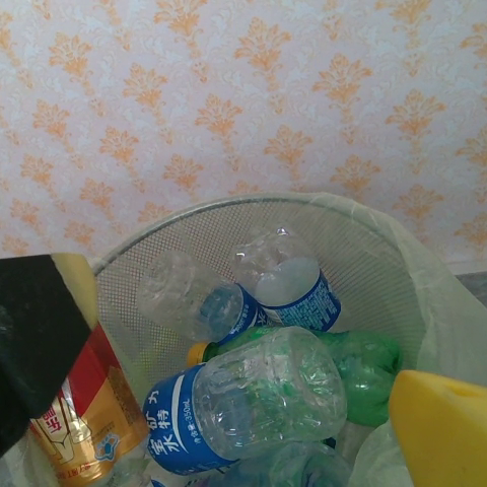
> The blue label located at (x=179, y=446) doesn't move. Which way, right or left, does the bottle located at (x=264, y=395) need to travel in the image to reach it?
Left
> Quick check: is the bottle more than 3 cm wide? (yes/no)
Yes
